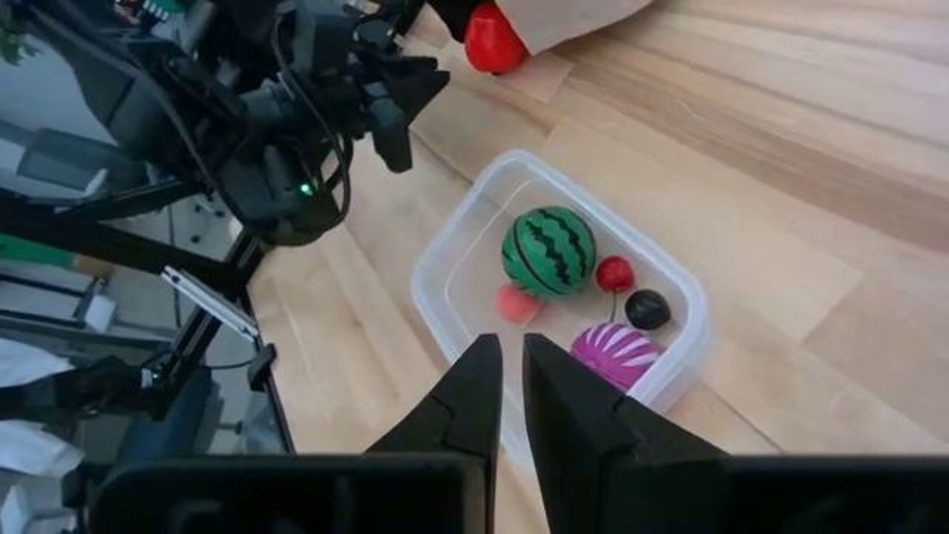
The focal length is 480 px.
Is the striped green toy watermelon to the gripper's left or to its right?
right
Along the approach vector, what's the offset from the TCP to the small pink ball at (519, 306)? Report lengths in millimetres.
214
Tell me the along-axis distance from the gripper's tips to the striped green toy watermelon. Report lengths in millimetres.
182
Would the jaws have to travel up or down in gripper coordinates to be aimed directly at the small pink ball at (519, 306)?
down
